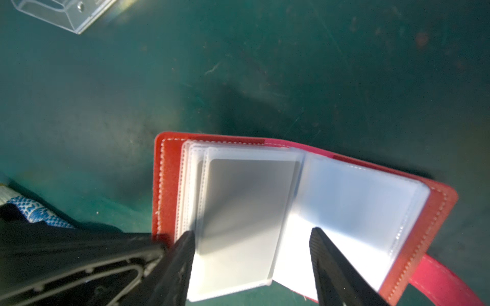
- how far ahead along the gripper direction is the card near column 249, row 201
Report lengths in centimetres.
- 0.9 cm
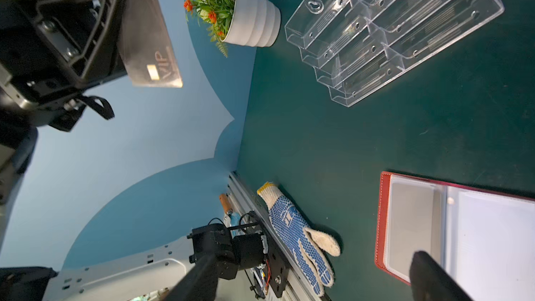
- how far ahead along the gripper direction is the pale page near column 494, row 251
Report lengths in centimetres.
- 7.2 cm
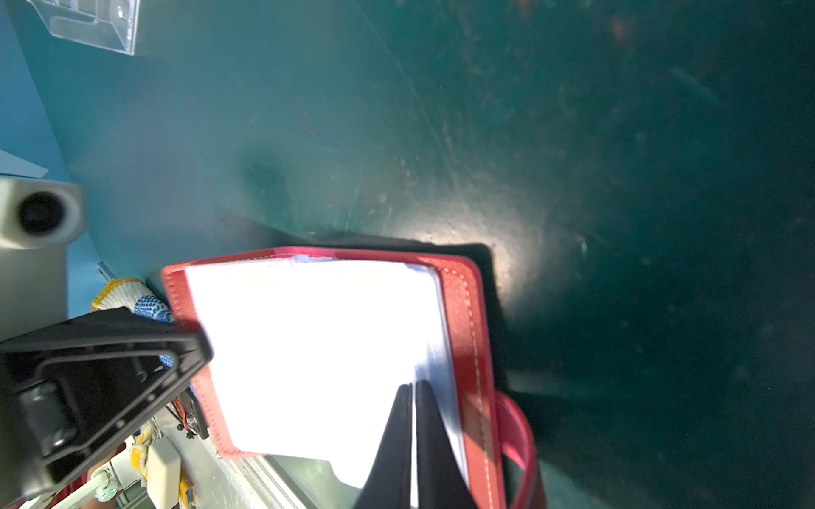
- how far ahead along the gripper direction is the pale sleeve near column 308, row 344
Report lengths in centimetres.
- 2.6 cm
